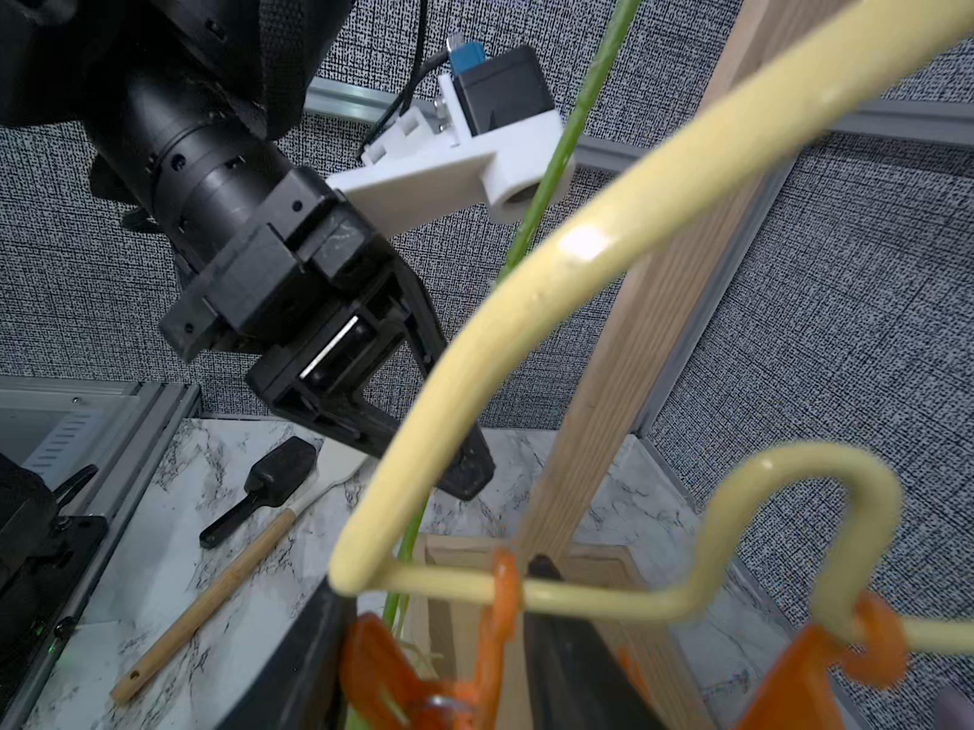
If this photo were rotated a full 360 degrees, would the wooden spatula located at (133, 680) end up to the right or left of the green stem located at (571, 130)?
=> left
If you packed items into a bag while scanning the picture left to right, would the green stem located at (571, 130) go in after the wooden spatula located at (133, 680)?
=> yes
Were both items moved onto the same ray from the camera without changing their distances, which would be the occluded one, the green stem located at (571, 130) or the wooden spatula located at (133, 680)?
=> the wooden spatula
